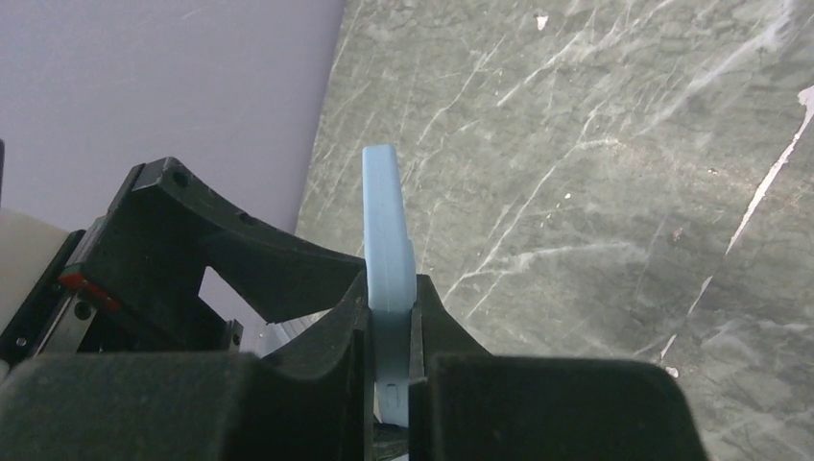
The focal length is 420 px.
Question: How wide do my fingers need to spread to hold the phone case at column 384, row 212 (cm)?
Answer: About 1.3 cm.

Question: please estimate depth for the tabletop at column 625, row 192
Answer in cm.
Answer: Estimated at 26.7 cm.

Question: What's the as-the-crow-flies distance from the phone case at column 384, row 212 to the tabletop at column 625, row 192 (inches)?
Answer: Roughly 8.1 in in a straight line.

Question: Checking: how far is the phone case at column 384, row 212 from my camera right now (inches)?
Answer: Somewhere near 4.8 in.

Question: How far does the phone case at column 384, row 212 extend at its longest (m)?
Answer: 0.093 m end to end.

